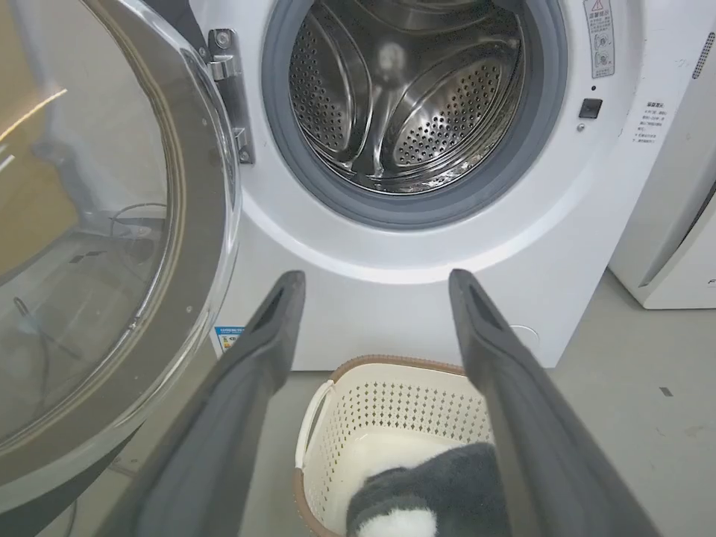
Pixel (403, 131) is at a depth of 776mm.
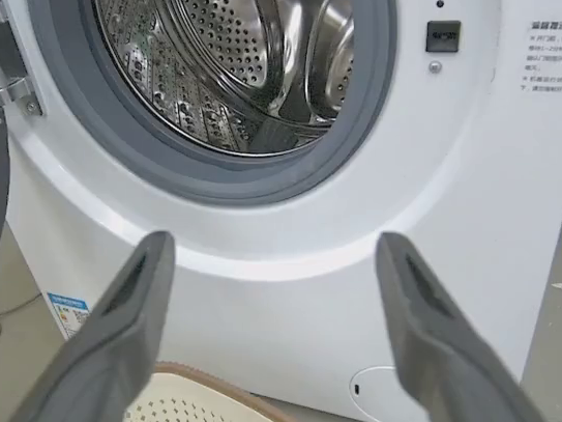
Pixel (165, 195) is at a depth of 538mm.
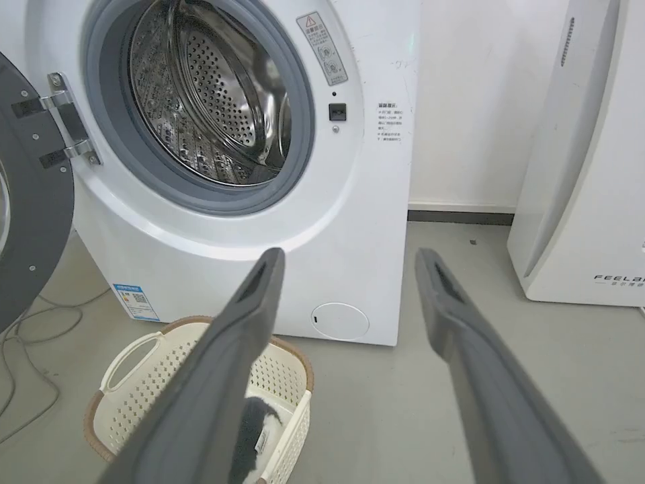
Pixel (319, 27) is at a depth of 369mm.
